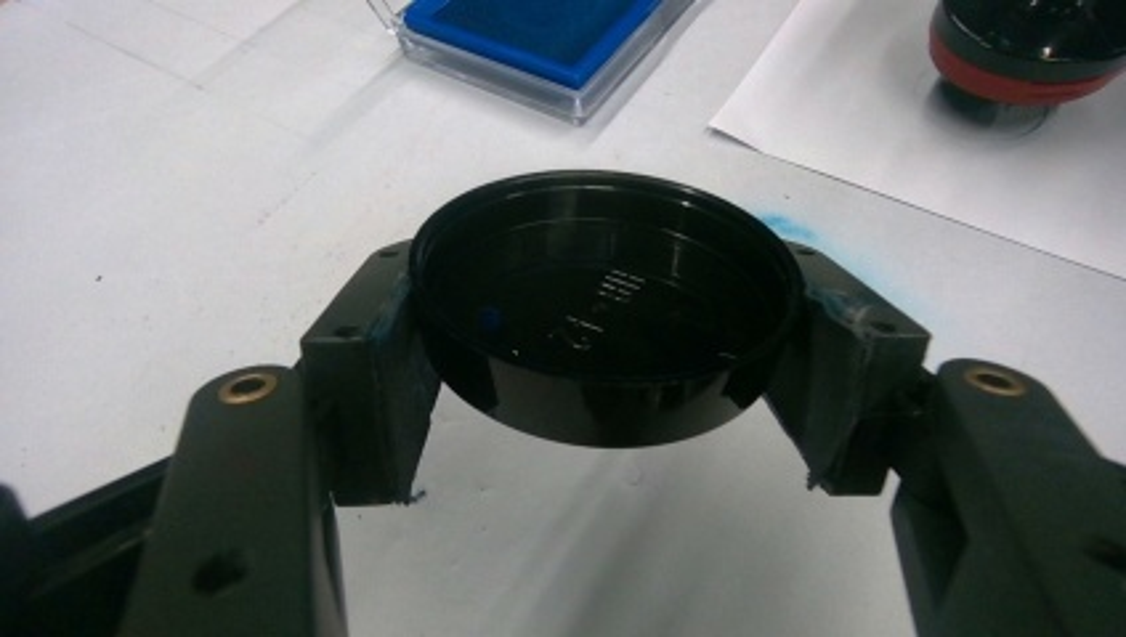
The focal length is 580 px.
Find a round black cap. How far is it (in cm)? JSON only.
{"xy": [604, 311], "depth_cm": 10.3}
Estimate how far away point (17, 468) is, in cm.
15.7
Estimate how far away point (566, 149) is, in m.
0.198
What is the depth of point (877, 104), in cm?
19.3
